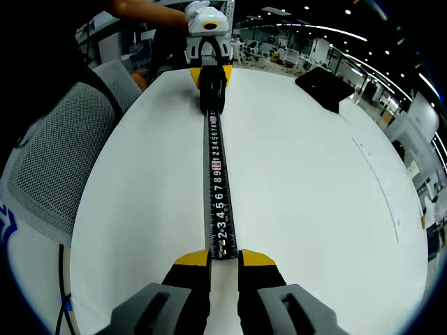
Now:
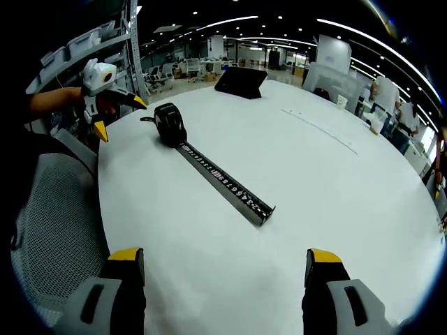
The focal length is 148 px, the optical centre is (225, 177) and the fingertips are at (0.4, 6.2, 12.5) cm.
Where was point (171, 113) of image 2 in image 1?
[214, 75]
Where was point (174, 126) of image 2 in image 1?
[210, 90]
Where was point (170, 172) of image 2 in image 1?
[179, 138]
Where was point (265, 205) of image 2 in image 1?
[234, 243]
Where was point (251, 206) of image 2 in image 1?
[218, 231]
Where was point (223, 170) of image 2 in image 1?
[226, 165]
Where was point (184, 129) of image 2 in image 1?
[224, 99]
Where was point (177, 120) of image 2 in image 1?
[217, 85]
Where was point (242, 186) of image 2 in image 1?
[229, 199]
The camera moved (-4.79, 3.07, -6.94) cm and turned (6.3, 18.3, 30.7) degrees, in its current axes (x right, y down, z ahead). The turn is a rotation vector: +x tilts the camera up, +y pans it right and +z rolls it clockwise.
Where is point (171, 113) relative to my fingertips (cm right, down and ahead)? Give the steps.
In image 1: (214, 75)
Lens distortion: large, but it mostly cancels out here
Without the rotation = (214, 75) rotated by (-6.3, -18.3, -30.7) degrees = (116, 119)
Shift in x = 116 − 171 = -55 px
Pixels from centre = 116 − 225 = -109 px
Depth = (focal length × move right − pixels from centre × move ahead) ÷ shift = (148 × (-4.79) − (-109) × (-6.94)) ÷ (-55) = (-708.92 − 756.46) ÷ (-55) = -1465.38 ÷ (-55) = 26.6 cm
Right of the camera ≈ -10.8 cm
Down from the camera ≈ -13.0 cm
From the fingertips = (right, down, depth) − fingertips = (-10.8, -13.0, 26.6) − (0.4, 6.2, 12.5) = (-11.2, -19.2, 14.1) cm
Would closing now pinch that exact spot? no
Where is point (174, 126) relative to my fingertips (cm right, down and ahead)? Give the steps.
In image 1: (210, 90)
Lens distortion: large, but it mostly cancels out here
Without the rotation = (210, 90) rotated by (-6.3, -18.3, -30.7) degrees = (120, 134)
Shift in x = 120 − 174 = -54 px
Pixels from centre = 120 − 225 = -105 px
Depth = (focal length × move right − pixels from centre × move ahead) ÷ shift = (148 × (-4.79) − (-105) × (-6.94)) ÷ (-54) = (-708.92 − 728.7) ÷ (-54) = -1437.62 ÷ (-54) = 26.6 cm
Right of the camera ≈ -10.0 cm
Down from the camera ≈ -10.1 cm
From the fingertips = (right, down, depth) − fingertips = (-10.0, -10.1, 26.6) − (0.4, 6.2, 12.5) = (-10.4, -16.3, 14.1) cm
Would closing now pinch that exact spot? no
